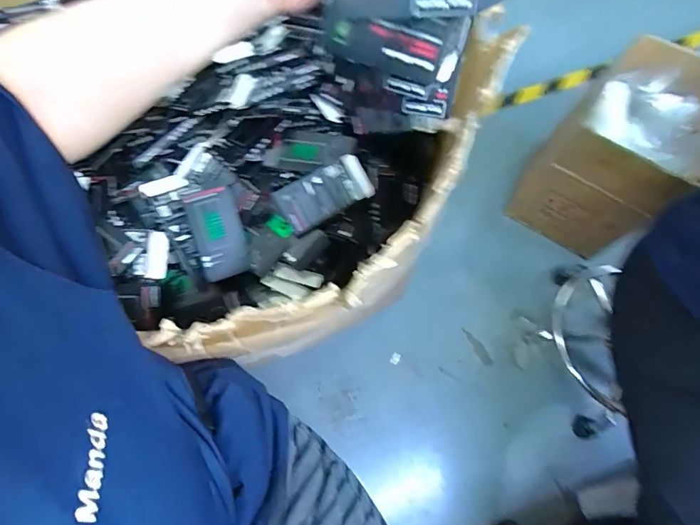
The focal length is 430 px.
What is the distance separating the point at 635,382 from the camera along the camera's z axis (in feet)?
1.964

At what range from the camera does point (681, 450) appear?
0.551 metres

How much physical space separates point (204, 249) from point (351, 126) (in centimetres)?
32.9

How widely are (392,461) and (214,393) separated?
634 millimetres

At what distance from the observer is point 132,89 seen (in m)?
0.297

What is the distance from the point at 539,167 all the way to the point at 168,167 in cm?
78.7

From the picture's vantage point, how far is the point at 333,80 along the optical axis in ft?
2.392

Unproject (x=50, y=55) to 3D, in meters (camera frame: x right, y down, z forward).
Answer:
(-0.202, -0.140, 0.271)

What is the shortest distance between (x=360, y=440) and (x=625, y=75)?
3.168 ft

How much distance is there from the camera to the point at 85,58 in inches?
10.93

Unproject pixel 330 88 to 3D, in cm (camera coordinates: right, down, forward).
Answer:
(-3.5, -29.5, 72.9)

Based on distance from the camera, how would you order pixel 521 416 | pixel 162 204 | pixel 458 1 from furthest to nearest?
1. pixel 521 416
2. pixel 162 204
3. pixel 458 1

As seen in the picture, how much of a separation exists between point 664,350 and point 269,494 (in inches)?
20.21

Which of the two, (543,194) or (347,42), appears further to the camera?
(543,194)

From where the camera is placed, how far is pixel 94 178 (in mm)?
633

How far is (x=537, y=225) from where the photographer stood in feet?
3.619

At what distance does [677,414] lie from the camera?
564 mm

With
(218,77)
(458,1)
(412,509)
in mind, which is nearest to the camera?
(458,1)

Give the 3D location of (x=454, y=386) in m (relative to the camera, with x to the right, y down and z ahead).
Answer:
(0.220, 0.266, 0.952)

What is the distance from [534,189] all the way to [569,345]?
1.179ft

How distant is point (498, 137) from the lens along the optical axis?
1.257 metres

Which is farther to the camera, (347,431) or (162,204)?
(347,431)

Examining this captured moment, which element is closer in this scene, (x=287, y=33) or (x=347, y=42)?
(x=347, y=42)
